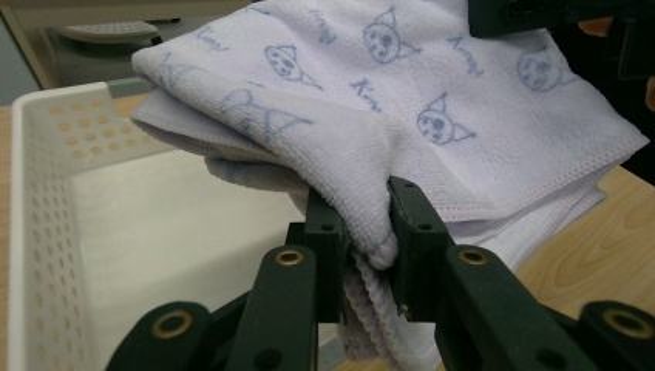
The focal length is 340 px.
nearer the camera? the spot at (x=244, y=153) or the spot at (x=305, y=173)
the spot at (x=305, y=173)
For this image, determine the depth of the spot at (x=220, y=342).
6.3 cm
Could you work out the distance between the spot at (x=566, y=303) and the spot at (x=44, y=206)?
42.1 cm
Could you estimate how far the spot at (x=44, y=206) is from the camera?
22.9 cm
